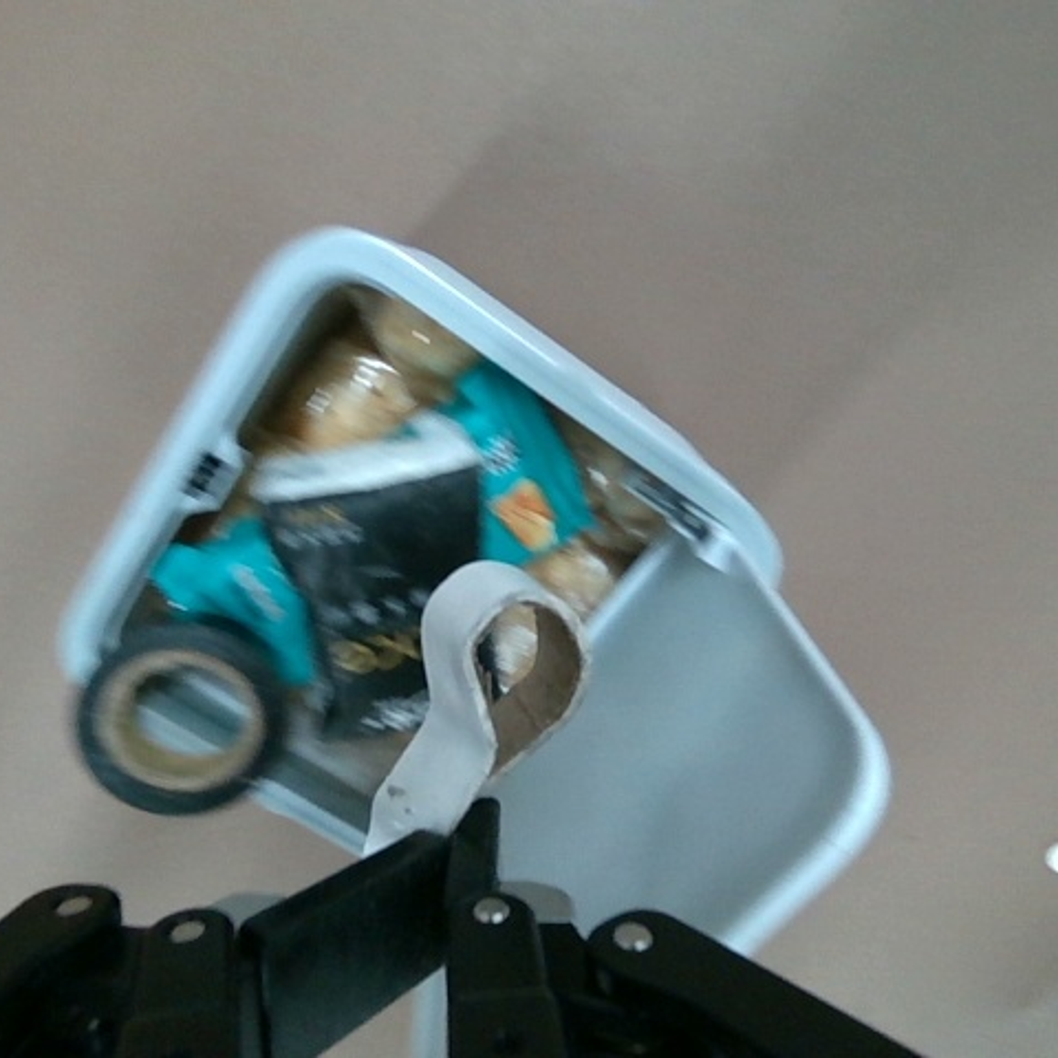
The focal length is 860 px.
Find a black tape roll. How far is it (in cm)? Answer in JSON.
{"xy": [199, 684], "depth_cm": 23.8}
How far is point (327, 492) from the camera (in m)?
0.213
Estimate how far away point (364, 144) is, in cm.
29.8
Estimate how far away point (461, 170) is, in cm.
30.0
